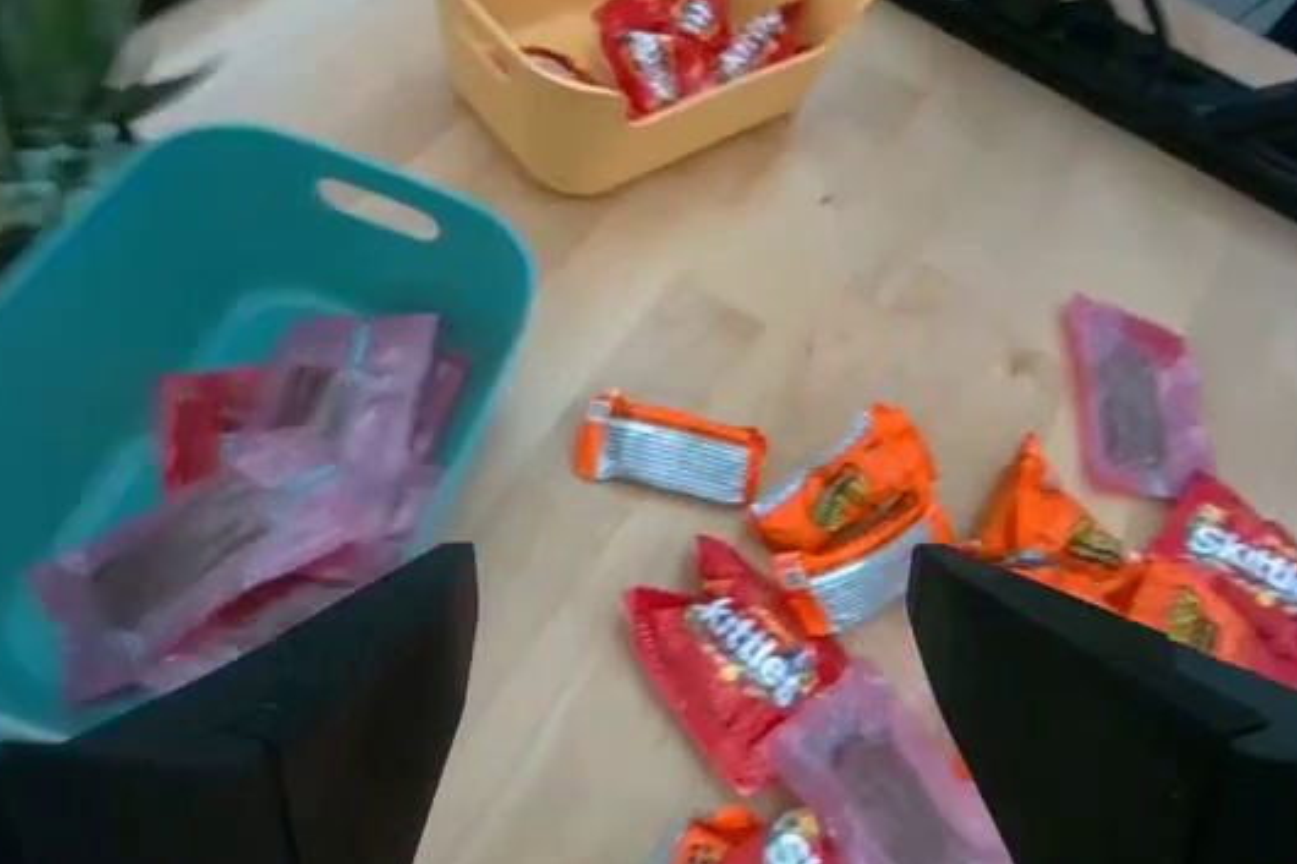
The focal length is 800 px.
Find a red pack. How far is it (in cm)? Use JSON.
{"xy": [1219, 534], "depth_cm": 35.1}
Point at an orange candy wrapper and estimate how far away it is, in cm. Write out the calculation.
Position in the image: (654, 446)
Opposite edges: (578, 431), (761, 464)
Apparent size = √((761 - 578)² + (464 - 431)²) = 186 px
Physical size ≈ 7.7 cm
Depth = focal length · physical size / apparent size = 800 · 7.7 / 186 = 33.1 cm
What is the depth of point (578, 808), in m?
0.27
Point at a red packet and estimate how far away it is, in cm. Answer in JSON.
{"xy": [206, 400], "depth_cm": 30.2}
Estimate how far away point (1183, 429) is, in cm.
38.6
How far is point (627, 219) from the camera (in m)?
0.40
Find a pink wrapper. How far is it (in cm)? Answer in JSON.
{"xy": [1136, 385], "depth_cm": 39.4}
